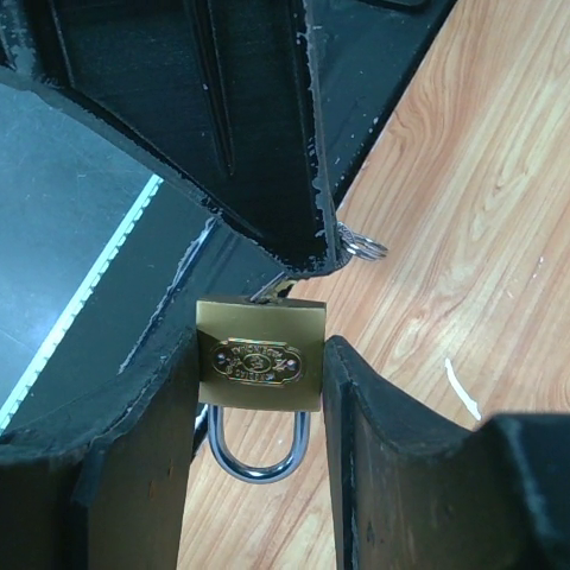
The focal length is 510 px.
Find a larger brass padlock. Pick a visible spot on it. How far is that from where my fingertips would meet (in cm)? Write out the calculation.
Where the fingertips would meet: at (261, 343), depth ≈ 14.9 cm
Larger brass padlock: at (260, 339), depth ≈ 13.9 cm
Forward = object depth − fingertip depth = 13.9 − 14.9 = -1.0 cm
Right of the fingertips ≈ 0.0 cm
Down from the fingertips ≈ -0.2 cm
Total distance = √(forward² + right² + down²) = √((-1.0)² + 0.0² + (-0.2)²) = 1.0 cm
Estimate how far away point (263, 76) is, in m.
0.113
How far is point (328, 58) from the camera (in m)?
0.356
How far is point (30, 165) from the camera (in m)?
0.405
